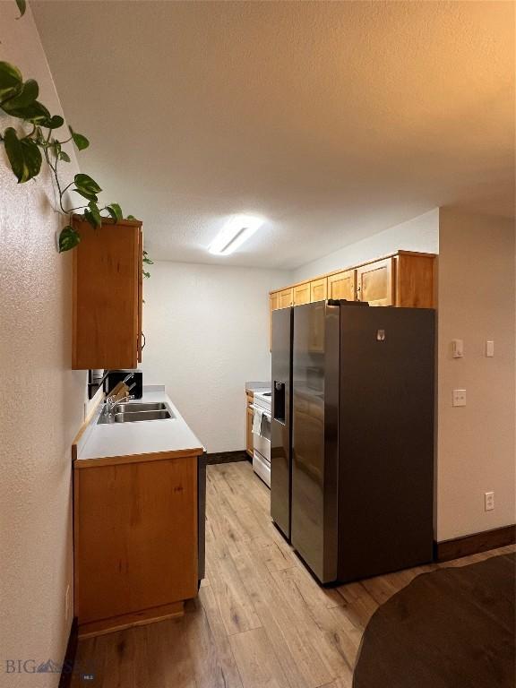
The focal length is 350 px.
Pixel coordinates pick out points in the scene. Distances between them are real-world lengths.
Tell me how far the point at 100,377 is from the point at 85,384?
57cm

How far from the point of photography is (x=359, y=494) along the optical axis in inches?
85.7

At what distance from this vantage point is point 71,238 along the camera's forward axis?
1.34 m

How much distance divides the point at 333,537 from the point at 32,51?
8.44 feet

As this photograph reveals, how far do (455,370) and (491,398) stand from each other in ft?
1.34

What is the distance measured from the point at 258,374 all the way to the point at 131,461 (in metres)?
2.87

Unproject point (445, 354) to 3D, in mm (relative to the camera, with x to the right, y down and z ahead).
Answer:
(1323, 73, 2469)

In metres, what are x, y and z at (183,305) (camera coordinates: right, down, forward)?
(-0.91, -0.47, 4.29)

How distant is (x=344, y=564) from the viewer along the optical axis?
2.15 m

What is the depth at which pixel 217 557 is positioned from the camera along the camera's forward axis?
243 cm

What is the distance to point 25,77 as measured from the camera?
959 millimetres

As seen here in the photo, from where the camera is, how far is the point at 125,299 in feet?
5.83

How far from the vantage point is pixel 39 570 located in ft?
3.52

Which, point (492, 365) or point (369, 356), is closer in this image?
point (369, 356)

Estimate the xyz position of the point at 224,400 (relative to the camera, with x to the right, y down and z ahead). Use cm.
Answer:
(-42, 72, 441)

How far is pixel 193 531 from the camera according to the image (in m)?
1.92

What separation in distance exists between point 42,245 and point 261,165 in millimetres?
1207

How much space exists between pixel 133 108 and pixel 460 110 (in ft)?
4.34

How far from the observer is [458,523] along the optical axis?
8.26 ft

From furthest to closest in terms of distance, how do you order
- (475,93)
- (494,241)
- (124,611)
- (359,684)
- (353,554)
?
1. (494,241)
2. (353,554)
3. (124,611)
4. (475,93)
5. (359,684)

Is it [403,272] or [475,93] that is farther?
[403,272]

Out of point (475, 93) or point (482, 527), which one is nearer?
point (475, 93)

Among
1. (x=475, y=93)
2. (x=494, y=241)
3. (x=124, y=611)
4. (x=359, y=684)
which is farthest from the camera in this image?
(x=494, y=241)
